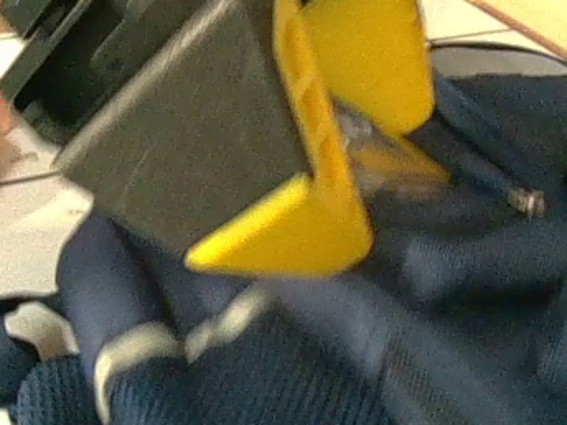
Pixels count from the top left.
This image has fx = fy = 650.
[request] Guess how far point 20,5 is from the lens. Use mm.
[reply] 147 mm
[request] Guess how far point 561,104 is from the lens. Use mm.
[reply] 365 mm
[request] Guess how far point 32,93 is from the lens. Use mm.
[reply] 139 mm
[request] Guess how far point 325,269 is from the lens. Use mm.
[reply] 151 mm
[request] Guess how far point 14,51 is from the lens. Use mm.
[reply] 503 mm
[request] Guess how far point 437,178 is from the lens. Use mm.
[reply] 268 mm
